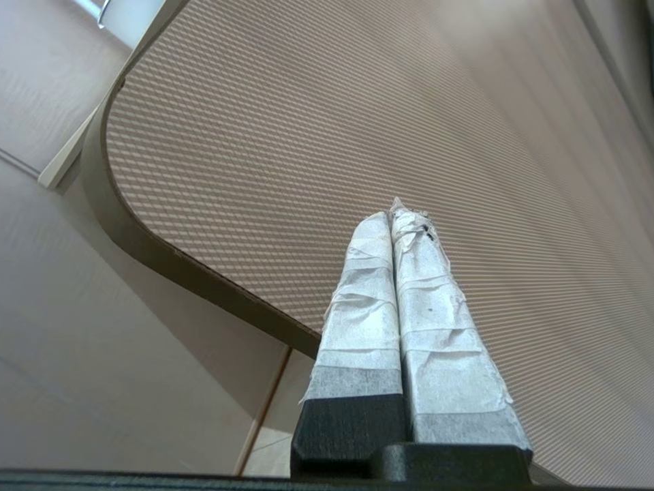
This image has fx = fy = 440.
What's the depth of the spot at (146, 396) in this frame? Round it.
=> 4 feet
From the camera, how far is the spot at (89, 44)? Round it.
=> 4 feet
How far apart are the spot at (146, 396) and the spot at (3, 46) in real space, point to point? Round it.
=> 3 feet
